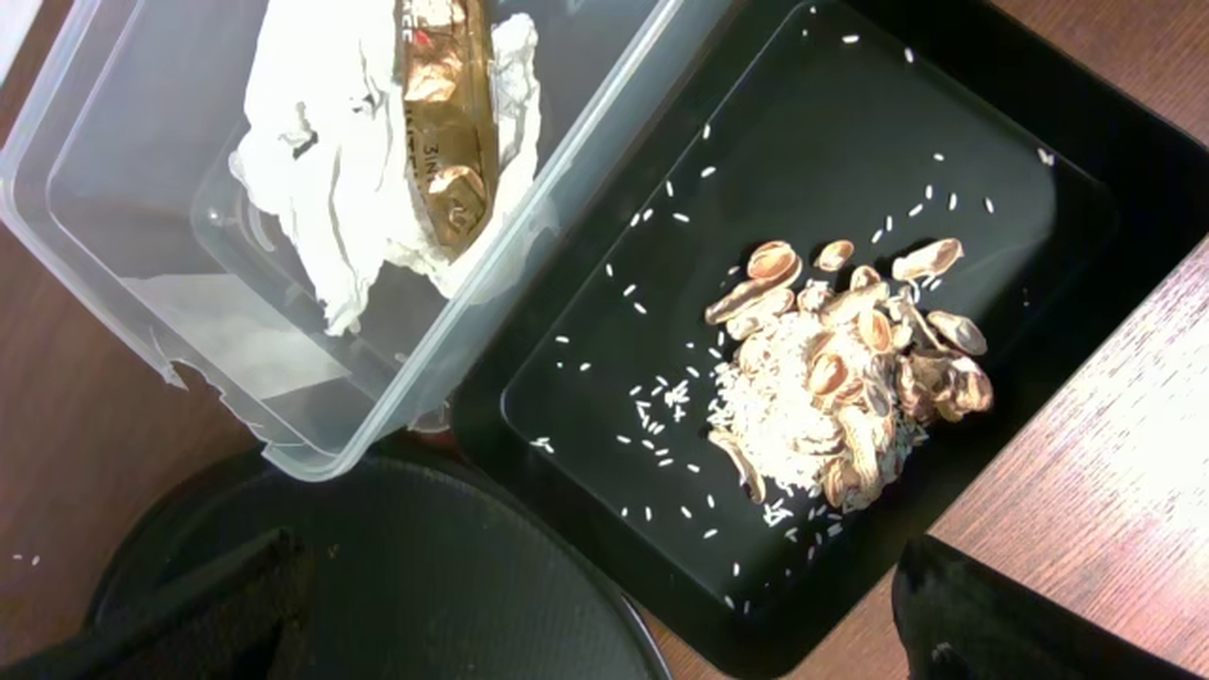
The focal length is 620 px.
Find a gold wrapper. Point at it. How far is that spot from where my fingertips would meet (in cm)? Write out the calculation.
Where the fingertips would meet: at (598, 563), depth ≈ 9.5 cm
Gold wrapper: at (446, 29), depth ≈ 27.3 cm
Forward = object depth − fingertip depth = 27.3 − 9.5 = 17.8 cm
Right of the fingertips ≈ -6.8 cm
Down from the fingertips ≈ -17.3 cm
Distance = √(forward² + right² + down²) = √(17.8² + (-6.8)² + (-17.3)²) = 25.7 cm
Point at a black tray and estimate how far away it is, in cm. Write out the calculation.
Position in the image: (834, 116)
Edge pixels: (596, 562), (1037, 42)
Size in the image = √((1037 − 596)² + (562 − 42)²) = 682 px
Real size ≈ 27.8 cm
Depth = focal length × real size / size in the image = 620 × 27.8 / 682 = 25.3 cm
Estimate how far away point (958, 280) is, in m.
0.265
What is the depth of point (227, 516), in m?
0.346
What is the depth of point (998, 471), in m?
0.269
